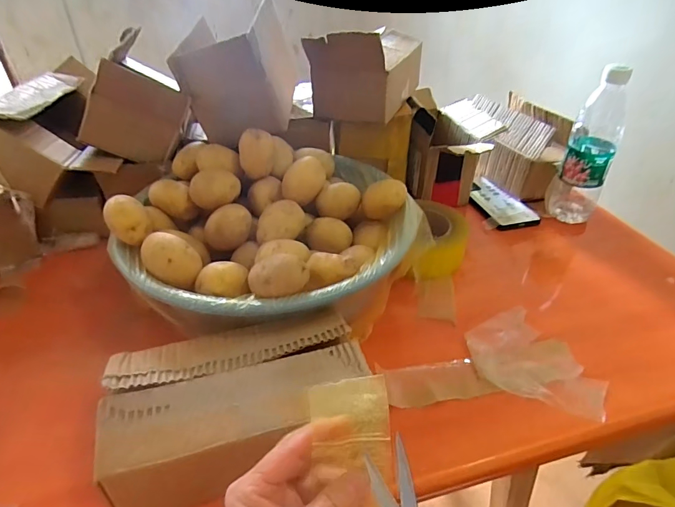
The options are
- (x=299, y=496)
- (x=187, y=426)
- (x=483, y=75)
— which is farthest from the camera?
(x=483, y=75)

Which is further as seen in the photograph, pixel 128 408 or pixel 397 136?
pixel 397 136

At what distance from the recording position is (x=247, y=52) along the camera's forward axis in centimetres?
50.6

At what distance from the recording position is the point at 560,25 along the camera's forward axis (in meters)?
1.281

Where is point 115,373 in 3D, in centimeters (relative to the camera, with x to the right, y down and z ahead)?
(-18.0, 9.7, 34.7)

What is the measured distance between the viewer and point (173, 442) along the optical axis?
309 millimetres

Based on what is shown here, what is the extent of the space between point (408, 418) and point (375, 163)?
389mm

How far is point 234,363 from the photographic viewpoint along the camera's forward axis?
0.361m

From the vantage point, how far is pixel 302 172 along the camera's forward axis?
1.600 ft

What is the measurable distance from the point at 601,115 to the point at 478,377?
1.370ft

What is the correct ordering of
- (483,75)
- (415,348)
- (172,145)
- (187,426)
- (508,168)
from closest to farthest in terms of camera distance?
1. (187,426)
2. (415,348)
3. (172,145)
4. (508,168)
5. (483,75)

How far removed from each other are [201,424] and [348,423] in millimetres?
121

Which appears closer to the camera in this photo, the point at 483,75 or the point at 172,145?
the point at 172,145

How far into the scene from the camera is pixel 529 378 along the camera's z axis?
44.0 centimetres

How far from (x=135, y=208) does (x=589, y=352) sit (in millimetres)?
494

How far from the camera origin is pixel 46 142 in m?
0.546

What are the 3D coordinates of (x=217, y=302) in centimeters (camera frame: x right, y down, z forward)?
(-10.4, 4.3, 37.2)

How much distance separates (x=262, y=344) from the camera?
37.8cm

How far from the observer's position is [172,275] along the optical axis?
1.313ft

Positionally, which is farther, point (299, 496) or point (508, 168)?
point (508, 168)

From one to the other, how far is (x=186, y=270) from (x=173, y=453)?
16.4cm

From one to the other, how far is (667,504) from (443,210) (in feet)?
1.263

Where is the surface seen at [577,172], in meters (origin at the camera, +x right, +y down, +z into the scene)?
(0.346, -0.116, 0.618)
